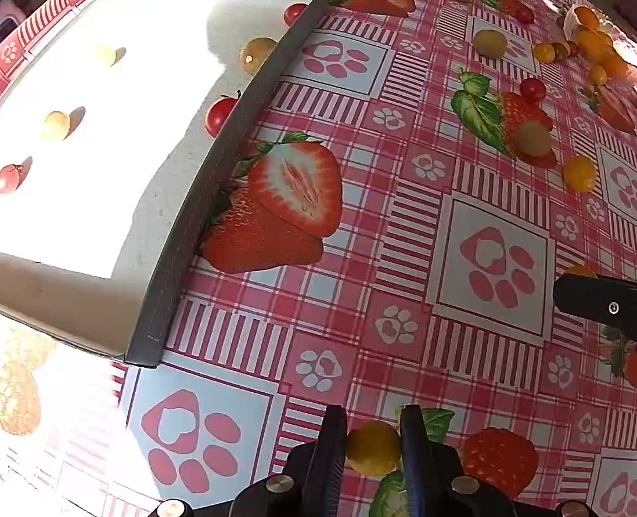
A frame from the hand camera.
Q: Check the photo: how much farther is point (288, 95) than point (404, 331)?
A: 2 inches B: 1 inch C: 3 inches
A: A
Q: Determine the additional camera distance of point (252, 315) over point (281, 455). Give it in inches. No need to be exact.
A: 1 inch
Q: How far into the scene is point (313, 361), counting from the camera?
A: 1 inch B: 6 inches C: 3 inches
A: B
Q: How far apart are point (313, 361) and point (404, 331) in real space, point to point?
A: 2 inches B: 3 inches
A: A
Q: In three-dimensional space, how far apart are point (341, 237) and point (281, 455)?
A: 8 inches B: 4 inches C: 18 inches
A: B
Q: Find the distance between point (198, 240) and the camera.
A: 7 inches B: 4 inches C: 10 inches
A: A
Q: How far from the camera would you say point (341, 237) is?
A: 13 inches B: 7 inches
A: B
